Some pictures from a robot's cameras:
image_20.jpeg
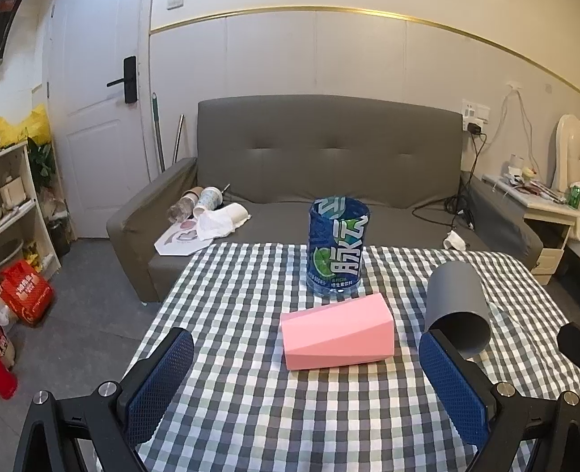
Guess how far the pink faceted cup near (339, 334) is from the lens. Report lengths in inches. Approximately 8.5in.
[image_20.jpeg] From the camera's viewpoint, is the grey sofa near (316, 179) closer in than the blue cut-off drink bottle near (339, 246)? no
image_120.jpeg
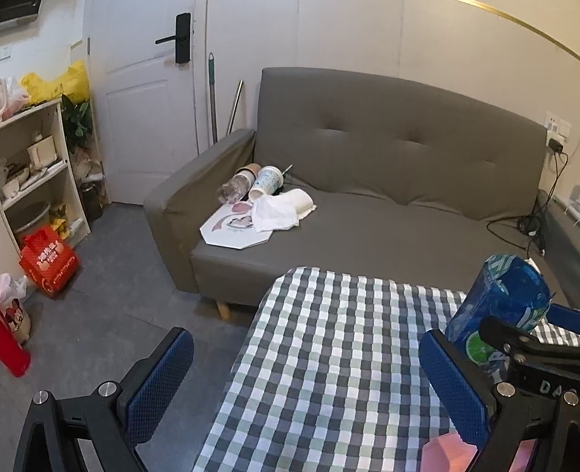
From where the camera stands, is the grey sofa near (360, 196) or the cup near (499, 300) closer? Pretty sure it's the cup.
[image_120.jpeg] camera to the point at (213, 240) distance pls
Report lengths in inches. The point at (213, 240) sits about 28.6in away.
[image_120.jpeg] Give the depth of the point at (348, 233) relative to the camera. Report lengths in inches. Close to 30.3in.
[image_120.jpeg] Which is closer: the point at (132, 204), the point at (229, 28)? Going with the point at (229, 28).
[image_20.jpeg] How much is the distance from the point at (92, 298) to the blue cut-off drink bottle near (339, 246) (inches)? 50.5in or so.
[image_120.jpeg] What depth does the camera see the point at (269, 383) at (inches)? Looks like 8.0in.
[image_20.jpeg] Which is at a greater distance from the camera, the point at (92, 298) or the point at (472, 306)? I think the point at (92, 298).
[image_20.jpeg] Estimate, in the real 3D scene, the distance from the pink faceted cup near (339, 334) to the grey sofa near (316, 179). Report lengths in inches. Close to 37.1in.
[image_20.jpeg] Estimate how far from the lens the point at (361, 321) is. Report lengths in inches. Roughly 8.6in from the viewpoint.
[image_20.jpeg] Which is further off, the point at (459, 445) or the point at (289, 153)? The point at (289, 153), it's more distant.
